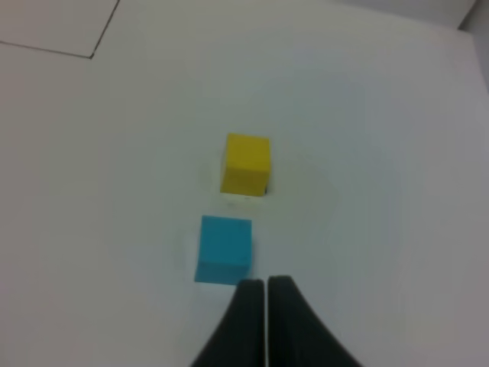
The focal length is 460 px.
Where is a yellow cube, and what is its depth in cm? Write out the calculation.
Pixel: (246, 164)
Endpoints: (243, 195), (251, 135)
Apparent size = sqrt((251 - 243)^2 + (195 - 135)^2) = 61 px
Real size ≈ 5.6 cm
Distance from the camera = focal length * real size / apparent size = 460 * 5.6 / 61 = 42.2 cm
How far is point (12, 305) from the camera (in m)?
0.339
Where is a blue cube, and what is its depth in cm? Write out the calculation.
Pixel: (225, 248)
Endpoints: (221, 283), (229, 218)
Apparent size = sqrt((229 - 221)^2 + (283 - 218)^2) = 65 px
Real size ≈ 5.3 cm
Distance from the camera = focal length * real size / apparent size = 460 * 5.3 / 65 = 37.5 cm
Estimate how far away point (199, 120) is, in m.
0.485
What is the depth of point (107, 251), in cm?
37.8
